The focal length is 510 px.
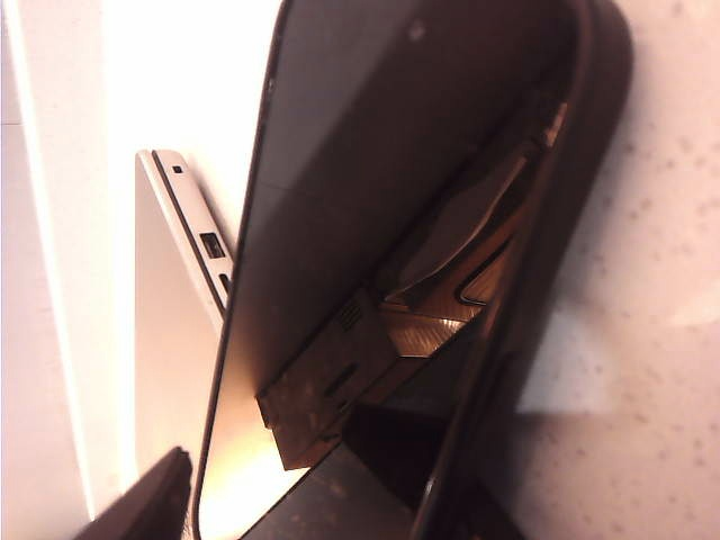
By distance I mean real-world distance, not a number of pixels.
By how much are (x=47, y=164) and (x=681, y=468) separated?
43.3 cm

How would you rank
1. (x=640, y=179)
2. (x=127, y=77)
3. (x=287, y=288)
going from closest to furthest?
(x=640, y=179) < (x=287, y=288) < (x=127, y=77)

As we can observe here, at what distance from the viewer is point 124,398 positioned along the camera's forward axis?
1.564 feet

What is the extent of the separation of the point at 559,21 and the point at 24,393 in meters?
0.68

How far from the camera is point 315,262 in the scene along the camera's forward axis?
110mm

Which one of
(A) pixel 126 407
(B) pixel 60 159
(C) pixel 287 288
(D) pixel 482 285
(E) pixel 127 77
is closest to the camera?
(D) pixel 482 285

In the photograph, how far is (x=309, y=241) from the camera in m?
0.11

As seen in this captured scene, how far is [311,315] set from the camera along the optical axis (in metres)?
0.12

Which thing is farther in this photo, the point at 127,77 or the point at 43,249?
the point at 43,249

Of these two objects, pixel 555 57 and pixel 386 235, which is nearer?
pixel 555 57

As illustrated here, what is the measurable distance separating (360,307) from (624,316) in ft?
0.18

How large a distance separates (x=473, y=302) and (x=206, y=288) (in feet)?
0.39

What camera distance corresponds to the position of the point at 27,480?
711 millimetres

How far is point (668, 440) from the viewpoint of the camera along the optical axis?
0.207ft

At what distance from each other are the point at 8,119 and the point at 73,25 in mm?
81

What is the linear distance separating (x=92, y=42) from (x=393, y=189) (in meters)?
0.33

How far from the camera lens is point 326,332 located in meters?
0.12

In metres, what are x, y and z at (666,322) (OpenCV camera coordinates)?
(0.035, 0.006, 0.061)

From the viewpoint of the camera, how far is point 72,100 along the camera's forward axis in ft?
1.17

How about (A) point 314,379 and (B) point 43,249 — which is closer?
(A) point 314,379

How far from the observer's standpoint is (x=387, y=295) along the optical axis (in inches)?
3.98

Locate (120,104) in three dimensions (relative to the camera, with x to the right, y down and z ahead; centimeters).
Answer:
(-14.0, -9.3, 29.2)

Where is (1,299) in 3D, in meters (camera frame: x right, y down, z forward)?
(-0.337, 0.029, 0.474)
